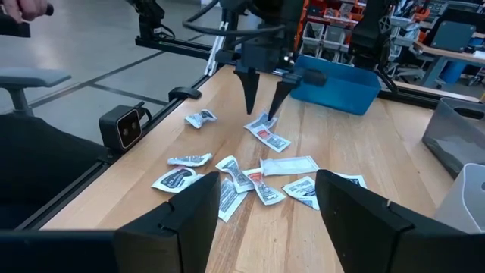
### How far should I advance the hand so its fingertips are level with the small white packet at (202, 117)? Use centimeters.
31

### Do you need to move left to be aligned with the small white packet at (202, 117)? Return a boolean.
true

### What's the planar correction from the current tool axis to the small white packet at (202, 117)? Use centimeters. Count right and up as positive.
(-8, -6)

